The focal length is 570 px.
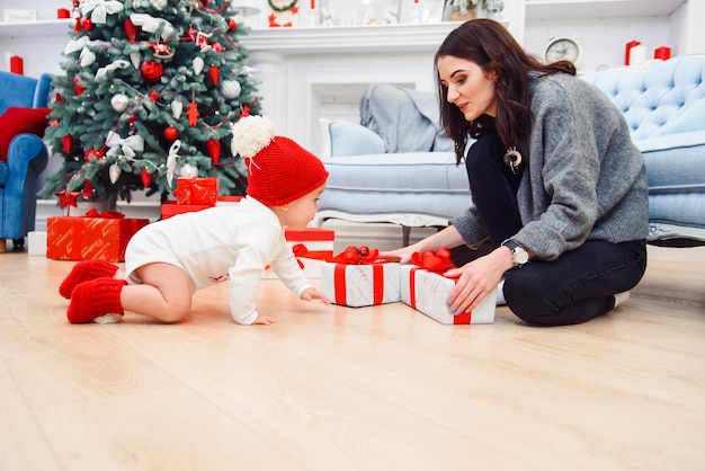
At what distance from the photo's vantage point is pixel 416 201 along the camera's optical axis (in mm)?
2350

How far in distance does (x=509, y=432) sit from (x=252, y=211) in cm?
79

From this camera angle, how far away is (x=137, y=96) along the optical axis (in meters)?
2.63

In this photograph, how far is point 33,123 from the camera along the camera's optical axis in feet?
9.64

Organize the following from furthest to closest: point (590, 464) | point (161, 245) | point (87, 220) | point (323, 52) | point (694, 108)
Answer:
point (323, 52) > point (87, 220) > point (694, 108) > point (161, 245) > point (590, 464)

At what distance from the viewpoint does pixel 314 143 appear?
371 cm

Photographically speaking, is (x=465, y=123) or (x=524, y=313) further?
(x=465, y=123)

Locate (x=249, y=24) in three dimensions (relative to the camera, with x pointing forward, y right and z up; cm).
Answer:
(356, -64, 132)

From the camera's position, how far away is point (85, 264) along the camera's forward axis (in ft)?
4.40

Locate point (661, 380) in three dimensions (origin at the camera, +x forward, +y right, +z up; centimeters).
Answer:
(91, 49, -23)

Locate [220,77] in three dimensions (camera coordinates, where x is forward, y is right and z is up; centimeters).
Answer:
(286, -66, 79)

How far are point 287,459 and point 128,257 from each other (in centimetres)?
78

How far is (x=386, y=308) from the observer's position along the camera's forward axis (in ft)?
5.02

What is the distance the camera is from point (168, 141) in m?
2.81

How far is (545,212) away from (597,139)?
0.74ft

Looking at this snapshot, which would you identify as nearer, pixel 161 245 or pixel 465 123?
pixel 161 245

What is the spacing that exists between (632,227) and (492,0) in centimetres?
221

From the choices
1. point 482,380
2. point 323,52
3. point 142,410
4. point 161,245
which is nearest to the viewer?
point 142,410

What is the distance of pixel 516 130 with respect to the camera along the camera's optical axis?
1334 mm

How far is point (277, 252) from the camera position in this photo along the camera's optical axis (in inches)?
52.8

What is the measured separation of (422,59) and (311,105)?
75 centimetres

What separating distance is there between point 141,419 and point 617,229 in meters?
1.13

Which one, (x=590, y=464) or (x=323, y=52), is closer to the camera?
(x=590, y=464)
